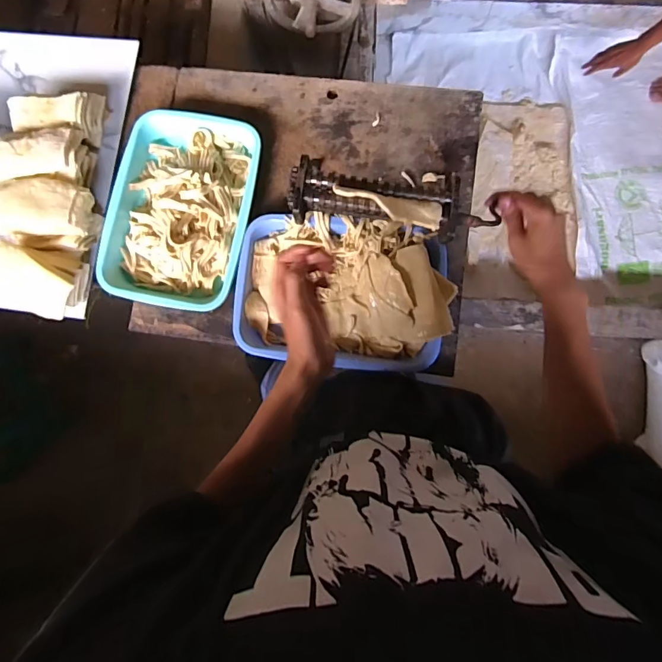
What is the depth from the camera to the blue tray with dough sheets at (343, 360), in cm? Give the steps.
Edges: (236, 276), (447, 276)
Physical size parallel to the image plane ~ 31.8 cm
Size in pixels = 447 - 236 = 211 px
Focal length ~ 440 px
Depth = focal length * physical size / size in pixels = 440 * 31.8 / 211 = 66.3 cm
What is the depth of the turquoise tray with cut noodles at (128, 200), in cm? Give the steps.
Edges: (200, 113), (156, 306)
Physical size parallel to the image plane ~ 32.3 cm
Size in pixels = sqrt((200 - 156)**2 + (306 - 113)**2) = 198 px
Depth = focal length * physical size / size in pixels = 440 * 32.3 / 198 = 71.8 cm
